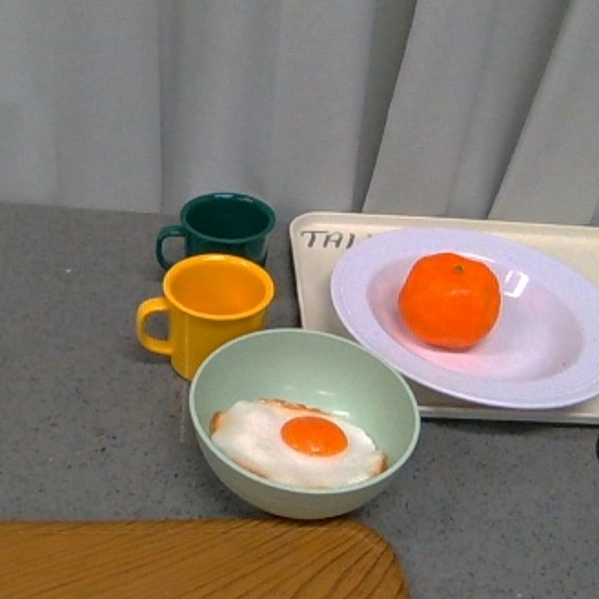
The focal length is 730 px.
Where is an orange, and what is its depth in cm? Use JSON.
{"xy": [448, 297], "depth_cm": 52.8}
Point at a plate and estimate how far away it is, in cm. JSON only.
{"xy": [554, 352], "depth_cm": 56.1}
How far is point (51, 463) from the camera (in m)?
0.448
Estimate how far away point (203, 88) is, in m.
0.659
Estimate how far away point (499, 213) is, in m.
0.702
